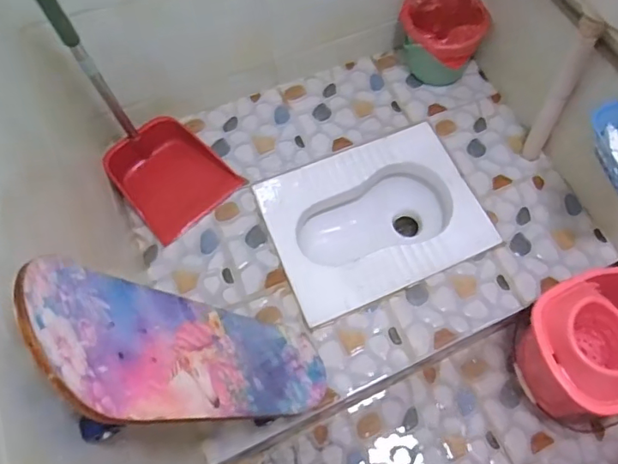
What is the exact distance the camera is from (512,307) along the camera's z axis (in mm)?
1235

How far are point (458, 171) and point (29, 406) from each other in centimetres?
112.5

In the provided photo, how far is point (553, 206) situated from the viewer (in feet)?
4.41

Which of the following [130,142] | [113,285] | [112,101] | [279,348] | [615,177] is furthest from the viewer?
[130,142]

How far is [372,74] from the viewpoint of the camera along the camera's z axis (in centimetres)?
155.1

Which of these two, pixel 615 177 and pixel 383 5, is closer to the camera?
pixel 615 177

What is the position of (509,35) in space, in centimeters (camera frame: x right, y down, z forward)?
(54.3, -53.3, 134.3)

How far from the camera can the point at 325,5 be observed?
4.966ft

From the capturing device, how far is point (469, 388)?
132.2 cm

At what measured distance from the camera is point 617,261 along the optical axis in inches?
49.11

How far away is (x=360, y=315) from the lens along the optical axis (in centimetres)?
126.6

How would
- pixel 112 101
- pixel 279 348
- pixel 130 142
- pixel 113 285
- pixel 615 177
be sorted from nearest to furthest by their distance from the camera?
1. pixel 113 285
2. pixel 615 177
3. pixel 279 348
4. pixel 112 101
5. pixel 130 142

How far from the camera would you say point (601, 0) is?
87.5 cm

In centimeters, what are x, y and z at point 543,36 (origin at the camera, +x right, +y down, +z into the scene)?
(56.9, -47.6, 119.5)

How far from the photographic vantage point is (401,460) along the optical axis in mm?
1292

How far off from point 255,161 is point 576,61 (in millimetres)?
848

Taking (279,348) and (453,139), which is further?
(453,139)

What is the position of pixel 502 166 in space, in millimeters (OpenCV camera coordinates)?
(539, -181, 1403)

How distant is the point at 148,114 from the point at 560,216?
1114 millimetres

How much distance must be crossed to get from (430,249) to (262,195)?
456 millimetres

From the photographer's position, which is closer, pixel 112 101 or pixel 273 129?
pixel 112 101

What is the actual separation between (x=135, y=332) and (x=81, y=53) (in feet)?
2.16

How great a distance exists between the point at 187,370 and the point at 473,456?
0.83 m
